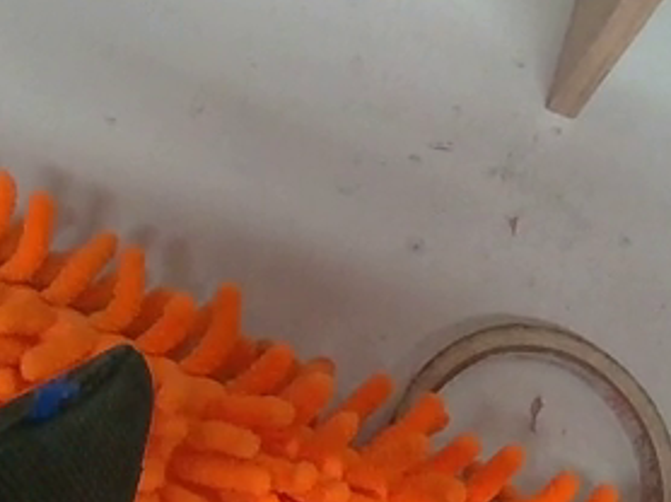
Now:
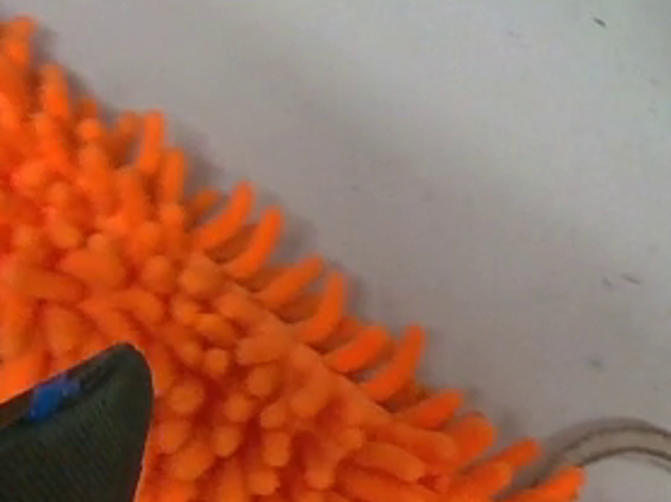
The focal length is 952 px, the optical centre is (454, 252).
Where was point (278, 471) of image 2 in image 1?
hidden
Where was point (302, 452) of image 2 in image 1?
hidden
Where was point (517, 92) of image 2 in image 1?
out of view
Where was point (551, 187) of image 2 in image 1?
[335, 69]
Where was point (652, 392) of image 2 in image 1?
[483, 263]
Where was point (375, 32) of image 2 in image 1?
out of view
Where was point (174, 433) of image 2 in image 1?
out of view
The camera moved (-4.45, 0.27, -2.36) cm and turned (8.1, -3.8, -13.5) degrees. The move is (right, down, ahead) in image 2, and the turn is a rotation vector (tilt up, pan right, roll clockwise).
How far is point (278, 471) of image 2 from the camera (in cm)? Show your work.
Match in image 1: hidden, so can't triangulate
Depth by eye: about 23.9 cm
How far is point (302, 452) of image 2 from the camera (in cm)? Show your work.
Match in image 1: hidden, so can't triangulate
Depth by eye: about 24.2 cm
